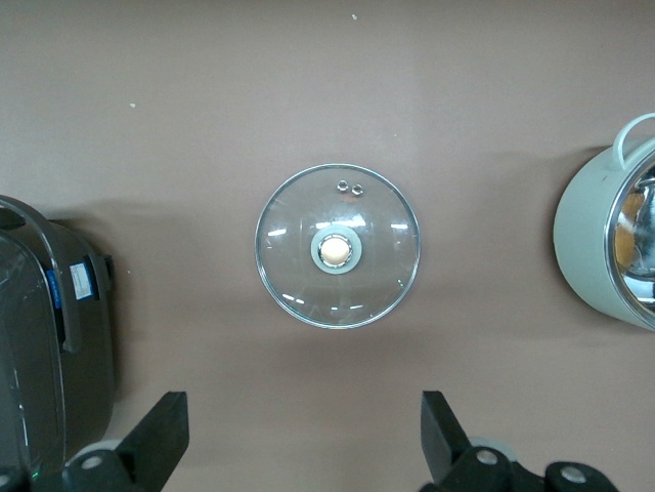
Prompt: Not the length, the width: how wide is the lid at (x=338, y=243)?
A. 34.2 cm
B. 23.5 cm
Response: B. 23.5 cm

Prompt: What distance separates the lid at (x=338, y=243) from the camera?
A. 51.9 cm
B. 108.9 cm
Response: A. 51.9 cm

